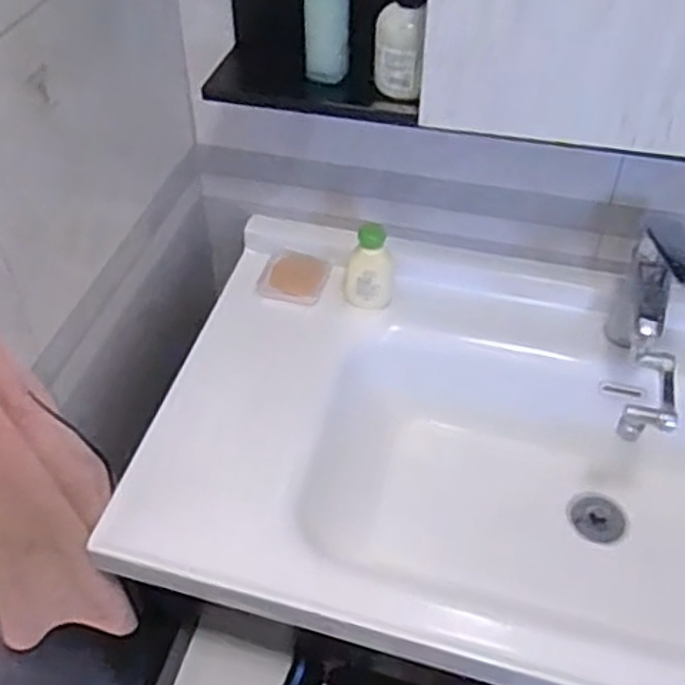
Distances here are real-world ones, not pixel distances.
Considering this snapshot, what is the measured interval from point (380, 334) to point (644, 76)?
1.520 feet

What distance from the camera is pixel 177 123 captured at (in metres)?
0.979

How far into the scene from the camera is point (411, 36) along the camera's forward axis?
2.596 ft

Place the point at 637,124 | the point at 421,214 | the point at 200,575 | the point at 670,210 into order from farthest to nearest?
the point at 421,214 → the point at 670,210 → the point at 200,575 → the point at 637,124

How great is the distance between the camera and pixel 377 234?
0.964m

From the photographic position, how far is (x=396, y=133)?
101.3 centimetres

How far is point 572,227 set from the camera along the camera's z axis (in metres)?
1.019

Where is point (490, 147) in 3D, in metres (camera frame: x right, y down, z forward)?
(0.178, -0.236, 0.979)

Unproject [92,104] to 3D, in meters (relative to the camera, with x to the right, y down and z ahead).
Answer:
(-0.248, -0.235, 0.775)

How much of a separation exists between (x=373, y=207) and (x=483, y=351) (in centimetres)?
23.9

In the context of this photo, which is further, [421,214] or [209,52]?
[421,214]

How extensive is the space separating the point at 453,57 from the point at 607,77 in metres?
0.136

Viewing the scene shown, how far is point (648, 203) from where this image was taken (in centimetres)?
95.0

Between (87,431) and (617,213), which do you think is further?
(617,213)

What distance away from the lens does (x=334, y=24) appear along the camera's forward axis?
2.688ft

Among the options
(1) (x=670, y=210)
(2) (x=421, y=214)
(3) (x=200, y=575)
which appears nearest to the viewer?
(3) (x=200, y=575)

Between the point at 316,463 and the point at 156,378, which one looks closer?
the point at 316,463

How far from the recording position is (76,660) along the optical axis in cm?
92.5

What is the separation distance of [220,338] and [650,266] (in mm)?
503

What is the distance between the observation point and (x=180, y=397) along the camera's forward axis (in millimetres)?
931

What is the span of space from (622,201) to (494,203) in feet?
0.493

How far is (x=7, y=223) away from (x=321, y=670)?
2.061 feet

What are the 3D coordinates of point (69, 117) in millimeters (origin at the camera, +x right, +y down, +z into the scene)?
(-259, -213, 744)
